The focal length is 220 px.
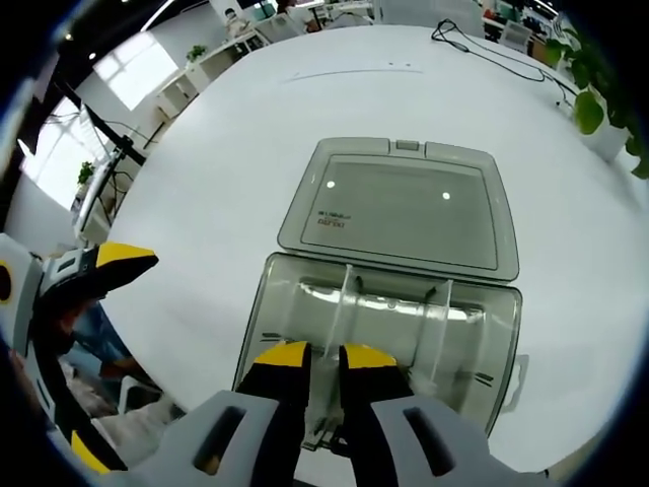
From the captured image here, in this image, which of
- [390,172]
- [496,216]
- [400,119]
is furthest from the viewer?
[400,119]

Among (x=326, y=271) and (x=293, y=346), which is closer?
(x=293, y=346)

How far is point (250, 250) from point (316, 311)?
8.9 centimetres

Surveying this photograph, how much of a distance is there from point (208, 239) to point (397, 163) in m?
0.211

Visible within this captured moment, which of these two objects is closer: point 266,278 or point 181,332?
point 266,278

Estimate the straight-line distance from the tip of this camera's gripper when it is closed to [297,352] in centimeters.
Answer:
4.3

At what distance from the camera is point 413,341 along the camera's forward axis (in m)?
0.130

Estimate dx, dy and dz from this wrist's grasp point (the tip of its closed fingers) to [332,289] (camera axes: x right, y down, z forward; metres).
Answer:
(0.001, -0.030, 0.035)

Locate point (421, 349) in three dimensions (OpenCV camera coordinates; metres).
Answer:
(0.067, 0.070, 0.126)

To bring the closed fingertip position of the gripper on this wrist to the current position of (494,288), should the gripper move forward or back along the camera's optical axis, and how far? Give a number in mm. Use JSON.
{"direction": "back", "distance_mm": 32}

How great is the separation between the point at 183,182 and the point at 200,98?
1.650 ft

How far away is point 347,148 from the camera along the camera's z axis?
0.176 metres

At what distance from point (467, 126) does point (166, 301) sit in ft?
1.401

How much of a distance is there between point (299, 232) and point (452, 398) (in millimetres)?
165

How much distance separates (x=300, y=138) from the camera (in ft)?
0.790

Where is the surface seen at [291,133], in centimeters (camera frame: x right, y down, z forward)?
(-4.4, -15.1, 25.1)

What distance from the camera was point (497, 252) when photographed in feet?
0.360

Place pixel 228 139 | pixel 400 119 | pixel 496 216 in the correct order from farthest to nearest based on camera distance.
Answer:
pixel 228 139 > pixel 400 119 > pixel 496 216

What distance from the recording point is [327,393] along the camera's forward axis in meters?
0.131

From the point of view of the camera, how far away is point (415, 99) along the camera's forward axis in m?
0.223

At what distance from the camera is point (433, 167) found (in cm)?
15.4

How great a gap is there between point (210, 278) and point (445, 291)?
209 millimetres

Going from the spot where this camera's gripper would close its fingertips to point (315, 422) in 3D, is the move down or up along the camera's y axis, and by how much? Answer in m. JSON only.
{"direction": "down", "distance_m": 0.070}

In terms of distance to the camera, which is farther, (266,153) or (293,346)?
(266,153)

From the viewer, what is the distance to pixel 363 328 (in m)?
0.144

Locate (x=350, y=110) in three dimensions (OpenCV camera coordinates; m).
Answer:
(0.033, -0.183, 0.242)

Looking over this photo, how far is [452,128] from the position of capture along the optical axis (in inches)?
7.46
